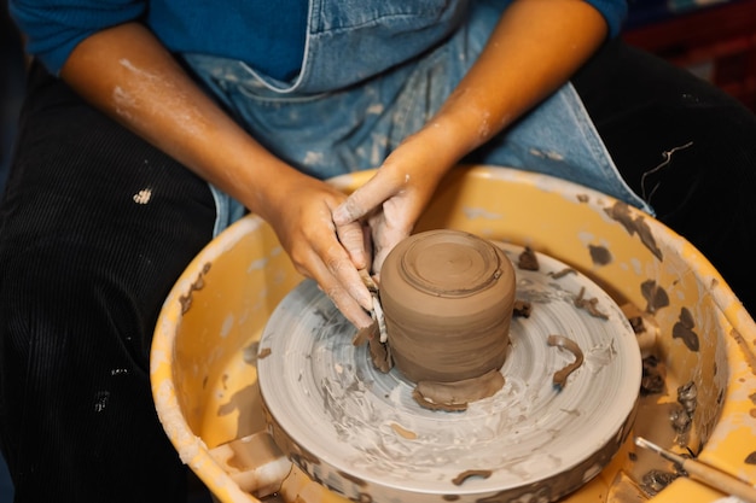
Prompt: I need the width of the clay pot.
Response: 107 mm

